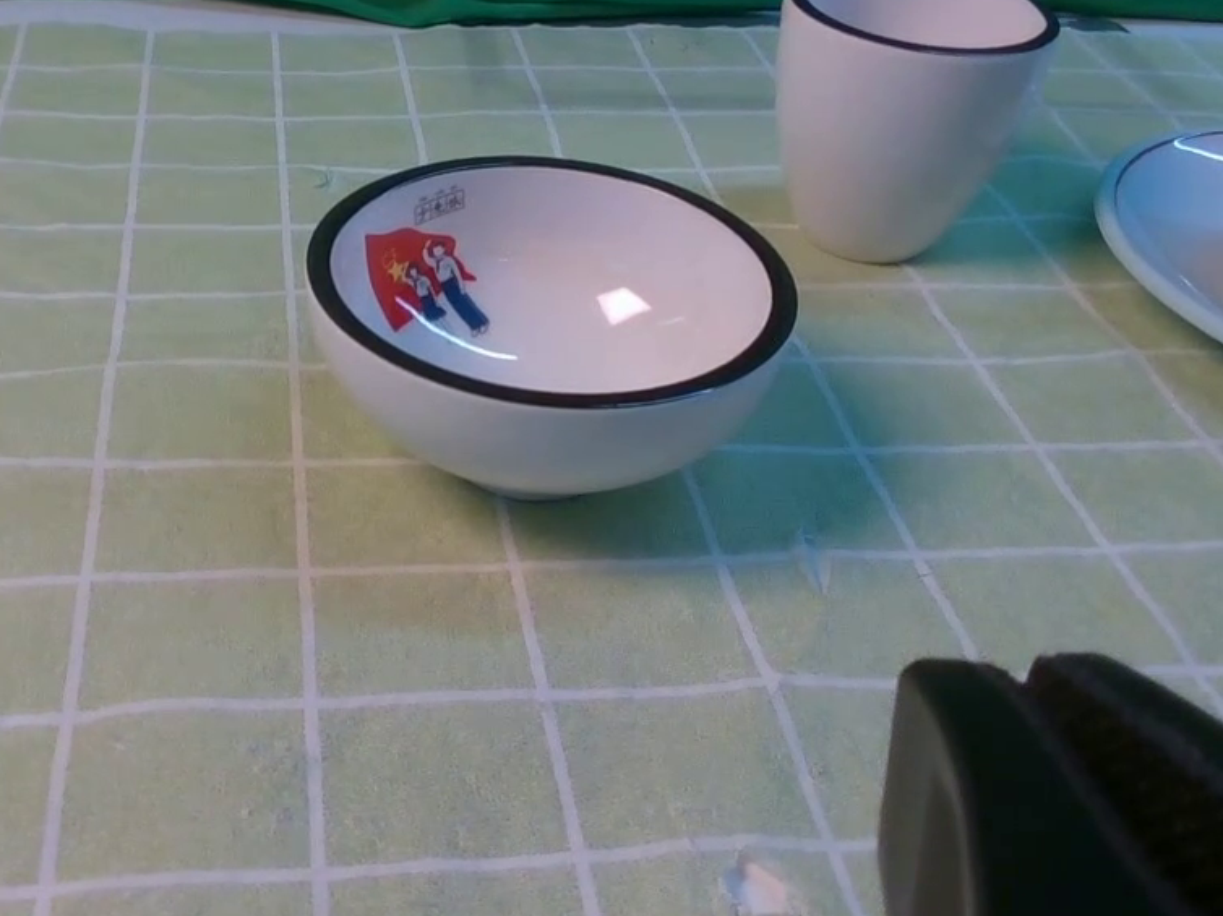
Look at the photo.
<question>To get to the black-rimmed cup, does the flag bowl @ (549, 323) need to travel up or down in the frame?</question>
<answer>up</answer>
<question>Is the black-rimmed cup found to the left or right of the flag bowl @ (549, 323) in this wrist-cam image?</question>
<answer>right</answer>
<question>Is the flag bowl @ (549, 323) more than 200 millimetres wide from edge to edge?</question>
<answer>no</answer>
